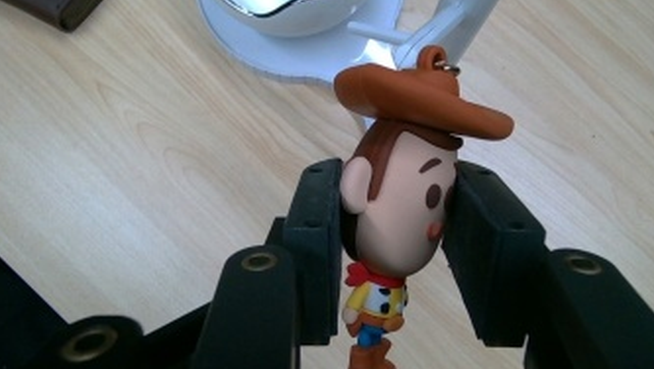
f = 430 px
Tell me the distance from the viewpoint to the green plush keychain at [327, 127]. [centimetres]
Not found

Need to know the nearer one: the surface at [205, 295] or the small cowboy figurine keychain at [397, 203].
small cowboy figurine keychain at [397, 203]

